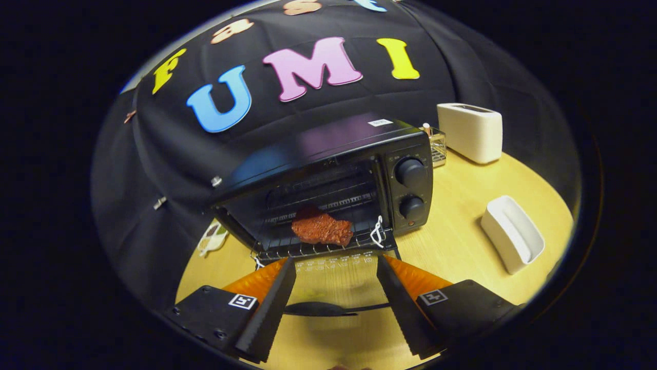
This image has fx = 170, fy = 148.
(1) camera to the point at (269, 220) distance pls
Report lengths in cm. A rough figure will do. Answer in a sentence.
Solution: The z-distance from the camera to the point at (269, 220) is 33 centimetres.
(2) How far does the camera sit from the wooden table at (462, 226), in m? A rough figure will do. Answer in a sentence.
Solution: From the viewpoint of this photo, the wooden table at (462, 226) is 0.22 metres away.
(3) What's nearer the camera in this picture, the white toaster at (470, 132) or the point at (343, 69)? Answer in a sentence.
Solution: Between the white toaster at (470, 132) and the point at (343, 69), the lens is nearest to the white toaster at (470, 132).
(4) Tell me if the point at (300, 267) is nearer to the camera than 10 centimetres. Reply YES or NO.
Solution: NO
